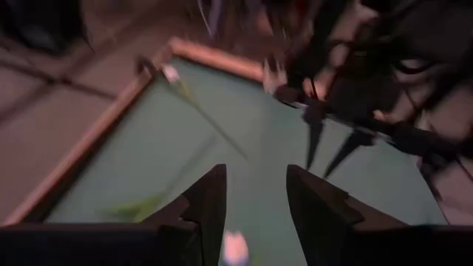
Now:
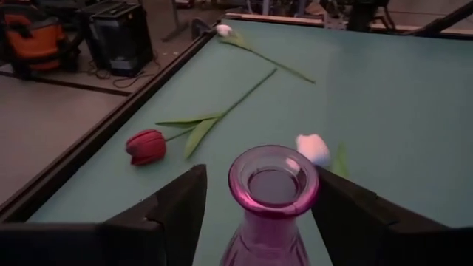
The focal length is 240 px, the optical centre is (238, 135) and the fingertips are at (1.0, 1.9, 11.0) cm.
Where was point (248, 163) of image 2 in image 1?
out of view
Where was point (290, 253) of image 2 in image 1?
out of view
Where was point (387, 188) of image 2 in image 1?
out of view
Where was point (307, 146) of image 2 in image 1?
[232, 248]
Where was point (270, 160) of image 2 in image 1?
out of view
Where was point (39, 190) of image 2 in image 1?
out of view
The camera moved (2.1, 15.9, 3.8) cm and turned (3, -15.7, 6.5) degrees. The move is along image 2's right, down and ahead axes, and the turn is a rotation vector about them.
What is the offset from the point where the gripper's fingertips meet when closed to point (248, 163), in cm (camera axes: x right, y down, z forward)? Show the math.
In image 1: out of view, so can't triangulate
Depth ≈ 9.7 cm
Right of the camera = (x − centre x) × depth / focal length = (248 − 238) × 9.7 / 240 = 0.4 cm
Down from the camera = (y − centre y) × depth / focal length = (163 − 135) × 9.7 / 240 = 1.1 cm
From the fingertips = (right, down, depth) − fingertips = (0.4, 1.1, 9.7) − (1.0, 1.9, 11.0) = (-0.6, -0.8, -1.3) cm
Would the fingertips close on that exact spot? maybe
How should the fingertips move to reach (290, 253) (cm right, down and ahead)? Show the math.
In image 1: out of view, so can't triangulate
Depth ≈ 10.1 cm
Right of the camera = (x − centre x) × depth / focal length = (290 − 238) × 10.1 / 240 = 2.2 cm
Down from the camera = (y − centre y) × depth / focal length = (253 − 135) × 10.1 / 240 = 5.0 cm
From the fingertips = (right, down, depth) − fingertips = (2.2, 5.0, 10.1) − (1.0, 1.9, 11.0) = (1.2, 3.1, -0.9) cm
Would the fingertips close on that exact spot? no
